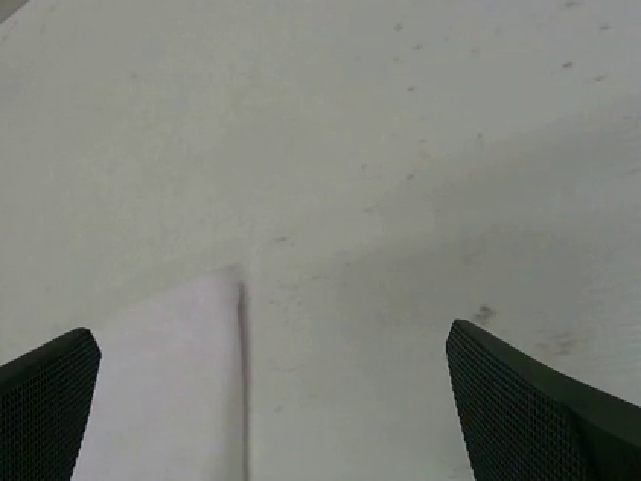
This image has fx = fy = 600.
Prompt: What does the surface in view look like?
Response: Pale grey-white with scattered dark marks

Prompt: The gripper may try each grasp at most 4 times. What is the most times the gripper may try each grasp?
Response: It may try each grasp at most 4 times.

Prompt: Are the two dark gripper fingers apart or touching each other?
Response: Apart

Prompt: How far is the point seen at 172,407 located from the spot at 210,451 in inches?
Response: 1.5

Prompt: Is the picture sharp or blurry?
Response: Rather soft and blurry

